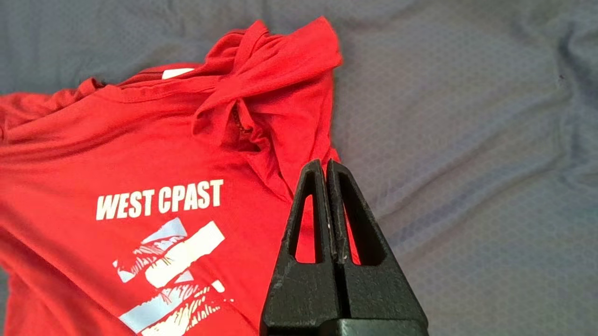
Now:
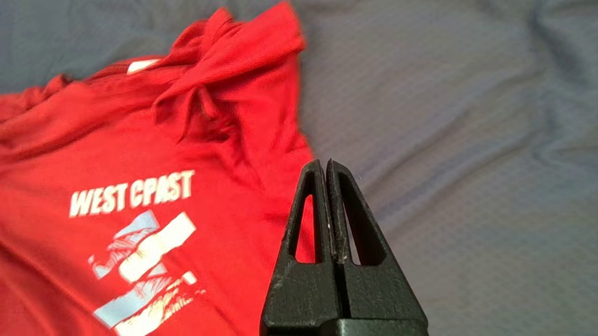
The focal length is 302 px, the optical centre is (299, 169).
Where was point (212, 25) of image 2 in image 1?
[249, 37]
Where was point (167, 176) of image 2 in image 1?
[196, 184]
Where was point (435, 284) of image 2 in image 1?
[462, 300]
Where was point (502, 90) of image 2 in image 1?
[531, 114]
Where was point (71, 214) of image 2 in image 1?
[97, 218]
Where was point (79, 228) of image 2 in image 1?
[105, 232]
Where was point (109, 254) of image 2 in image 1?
[134, 259]
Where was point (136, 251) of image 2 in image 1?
[162, 258]
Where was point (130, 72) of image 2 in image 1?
[164, 79]
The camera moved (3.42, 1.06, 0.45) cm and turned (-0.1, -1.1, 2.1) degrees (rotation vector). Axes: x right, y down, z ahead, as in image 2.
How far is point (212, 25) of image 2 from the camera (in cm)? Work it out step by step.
Match in image 1: (249, 37)
Lens distortion: small
With the camera's turn undone = (249, 37) rotated by (0.1, 1.1, -2.1) degrees = (250, 39)
Disparity in x = 250 − 212 = 38 px
Pixels from centre = 250 − 299 = -49 px
Depth = (focal length × move right − pixels from centre × move ahead) / disparity = (302 × 3.42 − (-49) × 0.45) / 38 = (1032.84 − (-22.05)) / 38 = 1054.89 / 38 = 27.8 cm
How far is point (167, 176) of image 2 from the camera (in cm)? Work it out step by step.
Match in image 1: (196, 184)
Lens distortion: small
With the camera's turn undone = (196, 184) rotated by (0.1, 1.1, -2.1) degrees = (203, 187)
Disparity in x = 203 − 167 = 36 px
Pixels from centre = 203 − 299 = -96 px
Depth = (focal length × move right − pixels from centre × move ahead) / disparity = (302 × 3.42 − (-96) × 0.45) / 36 = (1032.84 − (-43.2)) / 36 = 1076.04 / 36 = 29.9 cm
